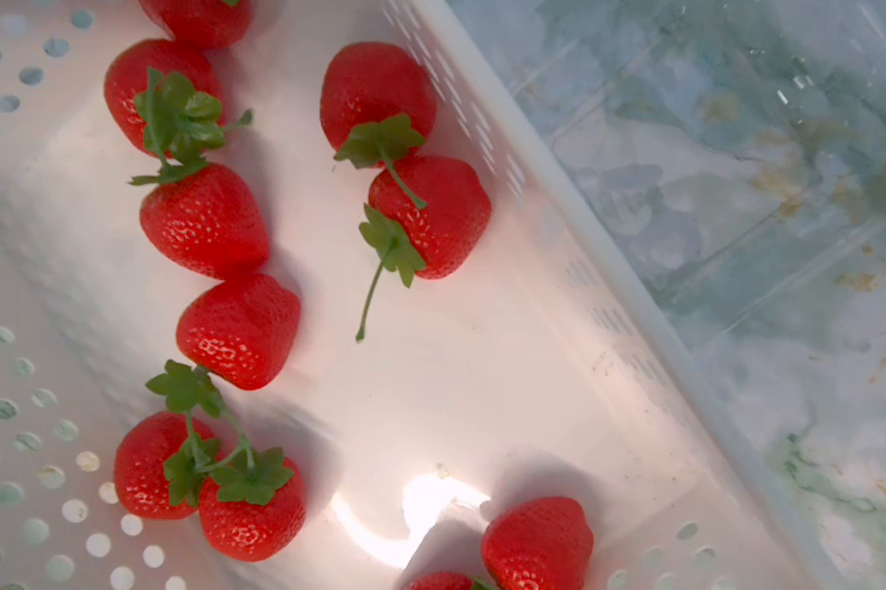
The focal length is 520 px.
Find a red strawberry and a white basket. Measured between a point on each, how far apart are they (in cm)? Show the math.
Red strawberry: pixel (240, 322), depth ≈ 19.2 cm
White basket: pixel (522, 383), depth ≈ 20.5 cm
Offset in the image plane ≈ 10.9 cm
Depth offset = 20.5 − 19.2 = 1.3 cm
Total distance = √(offset in the image plane² + depth offset²) = √(10.9² + 1.3²) = 11.0 cm
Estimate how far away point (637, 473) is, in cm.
20.2
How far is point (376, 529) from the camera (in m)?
0.217
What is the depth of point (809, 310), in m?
0.190
